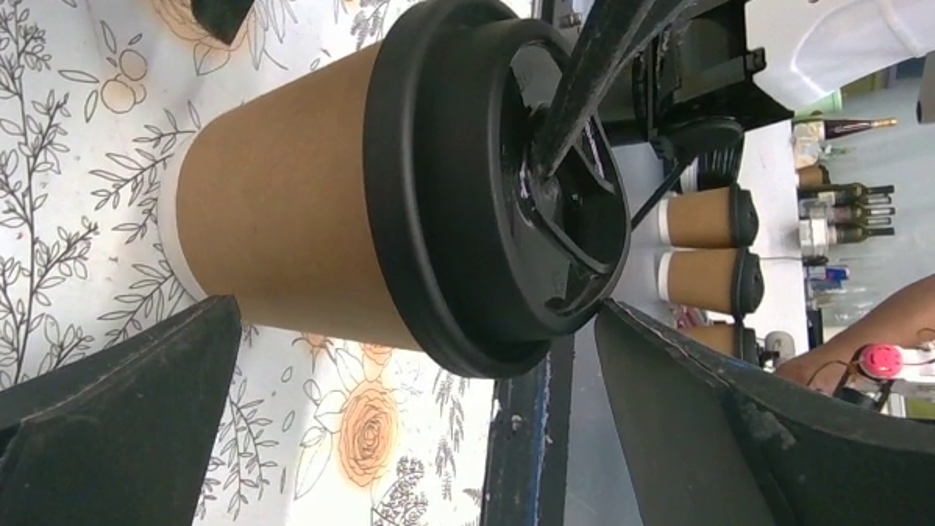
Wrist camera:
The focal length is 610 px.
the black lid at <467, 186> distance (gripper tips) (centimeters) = 5
